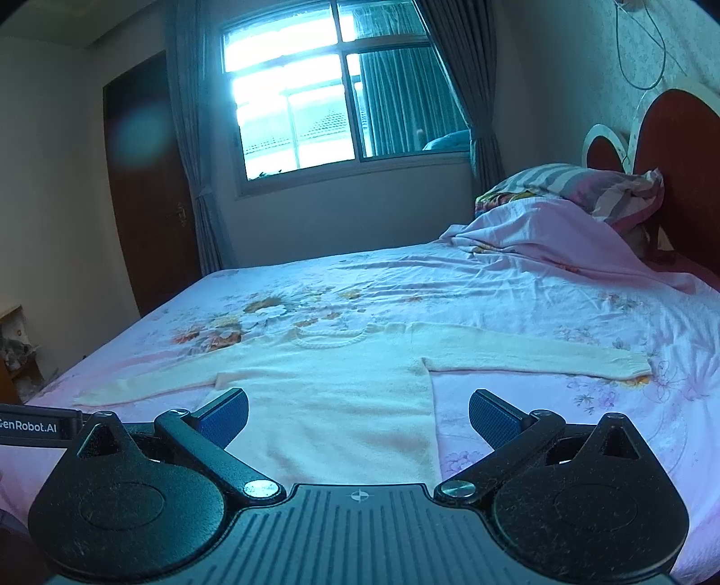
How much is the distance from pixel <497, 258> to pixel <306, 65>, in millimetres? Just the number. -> 2029
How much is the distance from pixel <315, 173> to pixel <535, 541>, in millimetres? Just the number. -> 2302
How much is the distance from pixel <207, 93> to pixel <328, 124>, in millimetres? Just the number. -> 935
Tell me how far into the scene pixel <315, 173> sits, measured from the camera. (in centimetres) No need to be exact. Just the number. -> 211
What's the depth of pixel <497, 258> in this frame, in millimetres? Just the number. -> 970
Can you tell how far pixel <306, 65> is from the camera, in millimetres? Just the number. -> 1926
